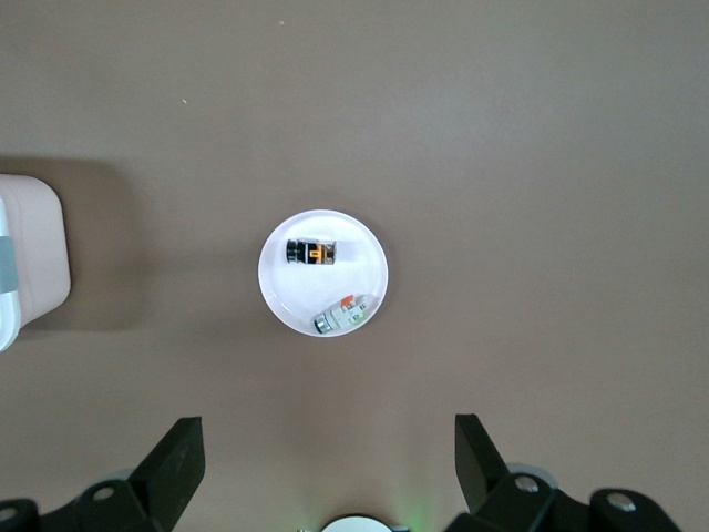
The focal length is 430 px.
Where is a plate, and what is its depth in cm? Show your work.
Position in the image: (299, 290)
Edge pixels: (258, 273), (387, 273)
Apparent size = 387 - 258 = 129 px
True size ≈ 18.4 cm
Depth = focal length × true size / apparent size = 430 × 18.4 / 129 = 61.3 cm
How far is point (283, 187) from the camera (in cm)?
60.3
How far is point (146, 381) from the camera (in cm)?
67.2
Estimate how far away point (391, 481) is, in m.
0.69
